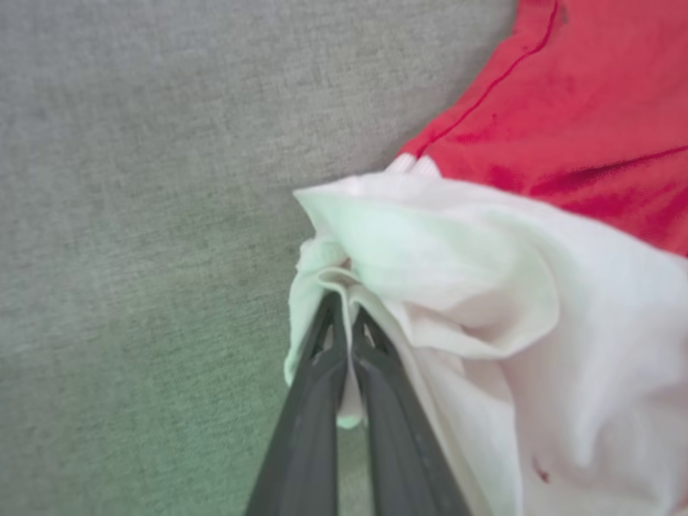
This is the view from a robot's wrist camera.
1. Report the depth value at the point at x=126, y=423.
10.2 cm, roughly.
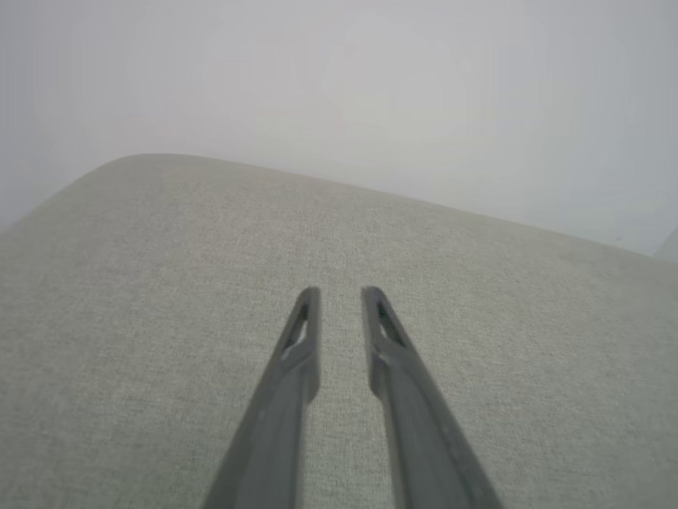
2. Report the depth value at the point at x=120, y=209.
33.1 cm, roughly.
